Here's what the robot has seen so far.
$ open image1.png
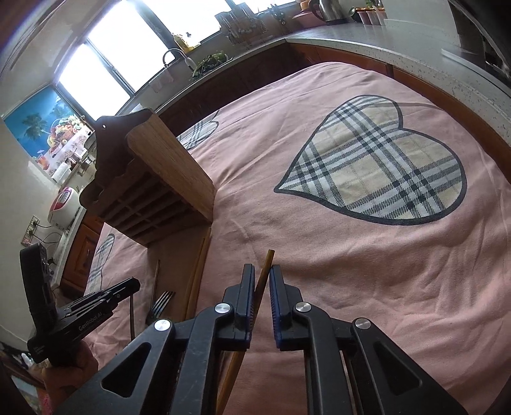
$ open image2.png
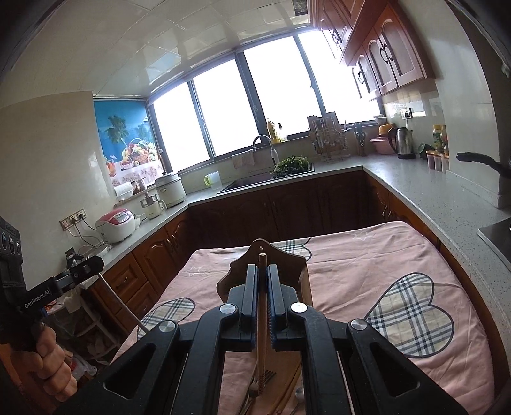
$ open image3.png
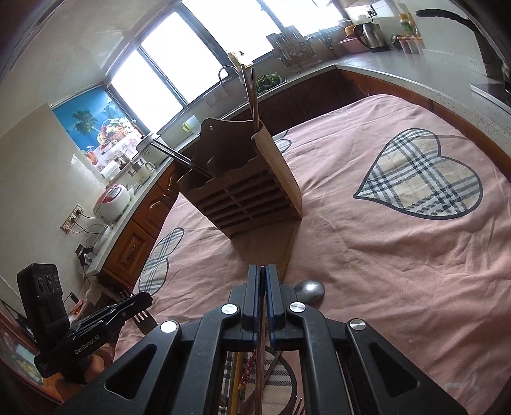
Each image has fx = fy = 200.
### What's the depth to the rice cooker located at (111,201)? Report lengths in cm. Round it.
Approximately 105 cm

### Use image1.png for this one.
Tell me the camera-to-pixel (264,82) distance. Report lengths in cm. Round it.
Approximately 99 cm

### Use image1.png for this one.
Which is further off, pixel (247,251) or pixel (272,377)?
Pixel (247,251)

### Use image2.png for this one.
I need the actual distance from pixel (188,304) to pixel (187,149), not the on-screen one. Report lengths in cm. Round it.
Approximately 217 cm

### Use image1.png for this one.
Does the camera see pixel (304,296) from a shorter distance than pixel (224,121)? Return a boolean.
True

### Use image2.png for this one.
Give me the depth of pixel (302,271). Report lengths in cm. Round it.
Approximately 30 cm

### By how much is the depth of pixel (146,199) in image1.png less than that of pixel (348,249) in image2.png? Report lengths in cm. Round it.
32 cm

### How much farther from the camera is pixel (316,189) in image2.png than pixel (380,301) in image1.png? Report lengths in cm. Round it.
120 cm

